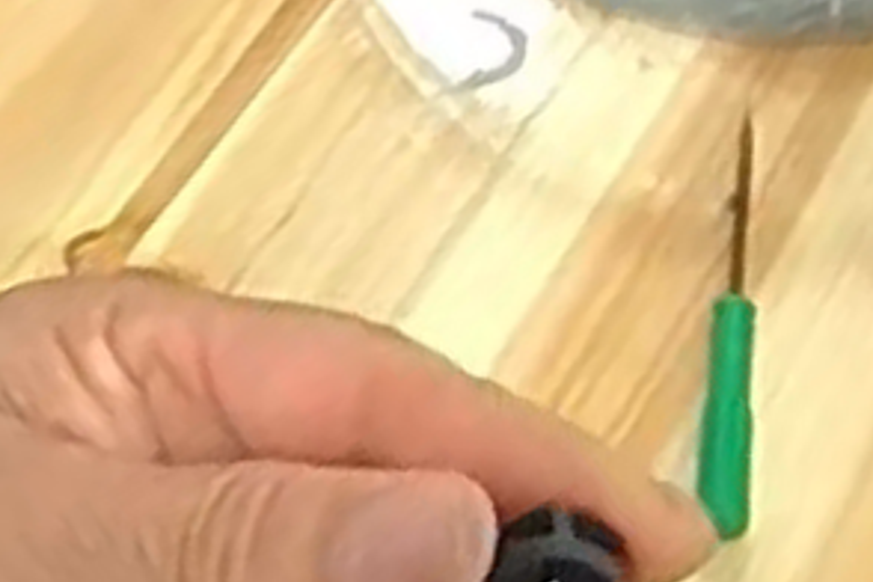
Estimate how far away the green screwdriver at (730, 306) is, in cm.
38.6
